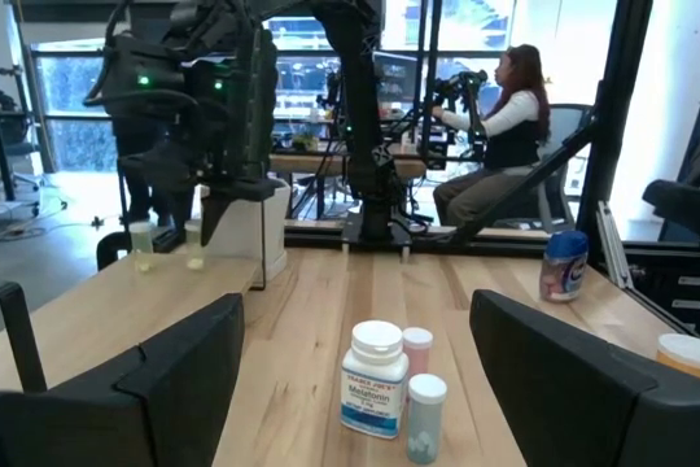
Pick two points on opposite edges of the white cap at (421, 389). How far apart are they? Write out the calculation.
True span ≈ 2.6 cm
Endpoints: (408, 389), (446, 389)
Span in pixels = 446 - 408 = 38 px
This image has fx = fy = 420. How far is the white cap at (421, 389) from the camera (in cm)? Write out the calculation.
Distance = focal length × true span / span in pixels = 420 × 2.6 / 38 = 28.7 cm
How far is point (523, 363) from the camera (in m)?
0.083
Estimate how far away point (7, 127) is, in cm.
365.2
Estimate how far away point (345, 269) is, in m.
0.682
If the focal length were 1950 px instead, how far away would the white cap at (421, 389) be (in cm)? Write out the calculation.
Distance = focal length × true span / span in pixels = 1950 × 2.6 / 38 = 133.4 cm
